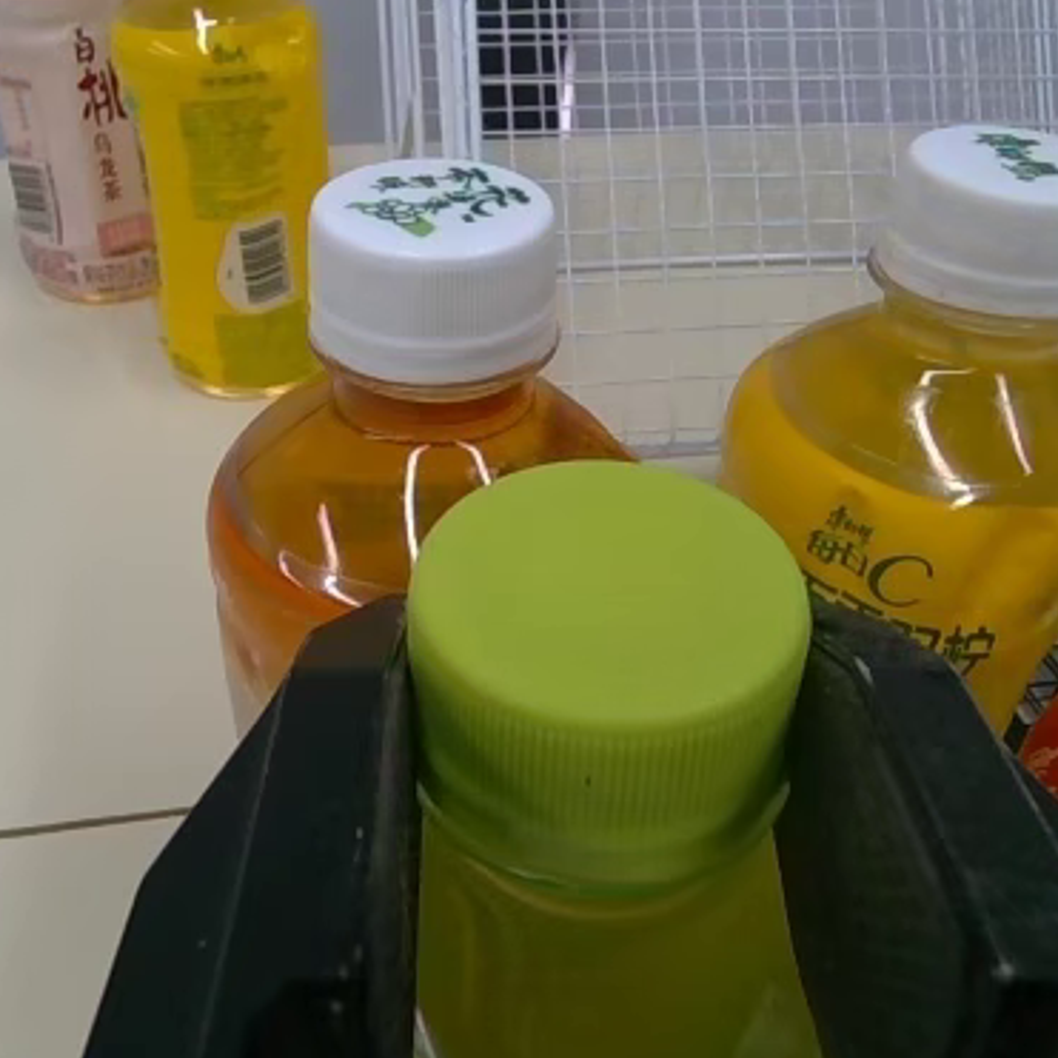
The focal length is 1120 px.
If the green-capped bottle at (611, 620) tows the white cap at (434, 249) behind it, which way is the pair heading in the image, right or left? right
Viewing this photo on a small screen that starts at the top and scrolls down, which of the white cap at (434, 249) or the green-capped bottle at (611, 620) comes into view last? the green-capped bottle
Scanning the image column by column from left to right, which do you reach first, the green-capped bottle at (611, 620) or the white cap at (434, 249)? the white cap
